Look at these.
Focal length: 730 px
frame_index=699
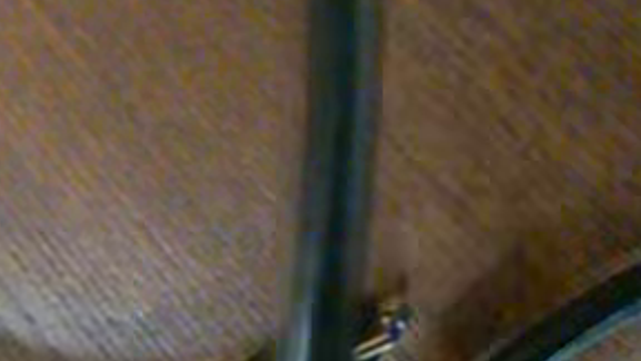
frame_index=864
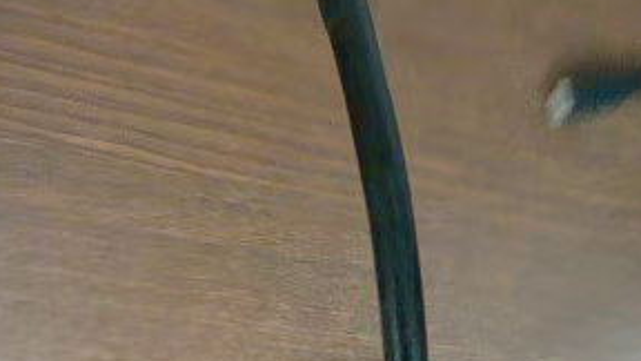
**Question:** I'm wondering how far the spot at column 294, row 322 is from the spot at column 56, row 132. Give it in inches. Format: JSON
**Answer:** {"estimate_in": 4.4}

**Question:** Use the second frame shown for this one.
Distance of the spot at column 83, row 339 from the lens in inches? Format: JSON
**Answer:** {"estimate_in": 11.2}

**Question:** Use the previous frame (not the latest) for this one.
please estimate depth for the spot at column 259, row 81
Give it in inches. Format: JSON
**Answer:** {"estimate_in": 4.0}

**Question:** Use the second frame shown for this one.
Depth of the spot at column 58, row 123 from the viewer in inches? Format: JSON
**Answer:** {"estimate_in": 10.8}

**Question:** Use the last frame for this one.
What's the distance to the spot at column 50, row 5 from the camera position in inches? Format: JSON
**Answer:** {"estimate_in": 10.6}

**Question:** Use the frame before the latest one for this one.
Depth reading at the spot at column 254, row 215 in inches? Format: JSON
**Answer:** {"estimate_in": 4.1}

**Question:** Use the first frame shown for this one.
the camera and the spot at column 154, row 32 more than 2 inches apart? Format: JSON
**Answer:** {"estimate": true}

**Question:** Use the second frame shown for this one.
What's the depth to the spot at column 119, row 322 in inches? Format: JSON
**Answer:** {"estimate_in": 11.2}

